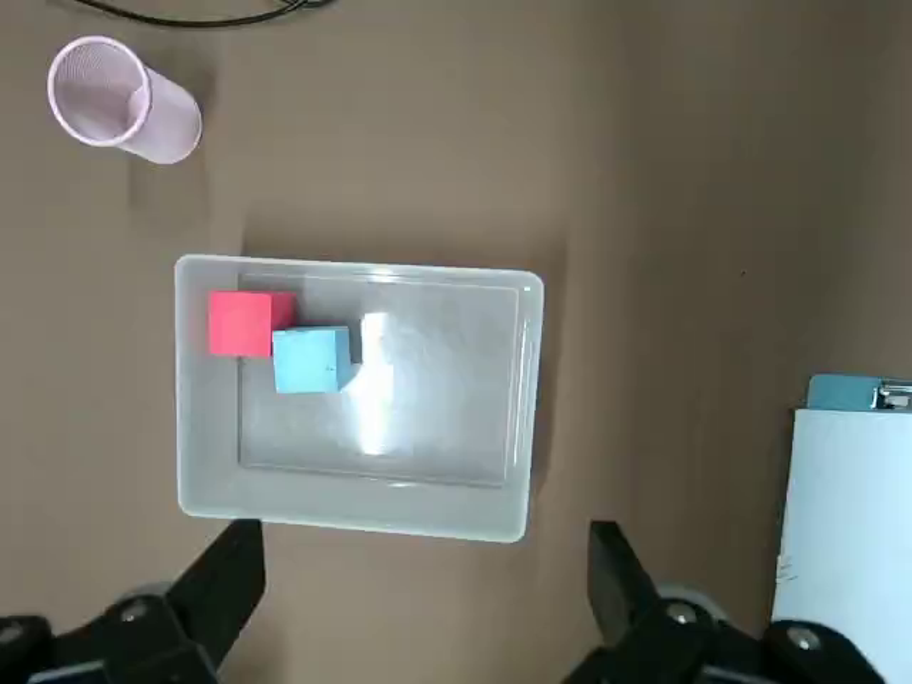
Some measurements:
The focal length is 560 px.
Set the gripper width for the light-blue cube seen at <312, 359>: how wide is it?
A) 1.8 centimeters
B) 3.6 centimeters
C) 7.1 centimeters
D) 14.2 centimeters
C
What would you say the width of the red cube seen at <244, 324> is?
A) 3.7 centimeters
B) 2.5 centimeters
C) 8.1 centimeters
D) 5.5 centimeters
C
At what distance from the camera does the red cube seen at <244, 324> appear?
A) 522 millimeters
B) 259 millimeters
A
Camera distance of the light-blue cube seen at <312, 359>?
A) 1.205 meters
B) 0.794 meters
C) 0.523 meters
C
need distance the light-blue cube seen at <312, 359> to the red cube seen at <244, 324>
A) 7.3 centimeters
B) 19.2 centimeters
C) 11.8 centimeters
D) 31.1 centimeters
A
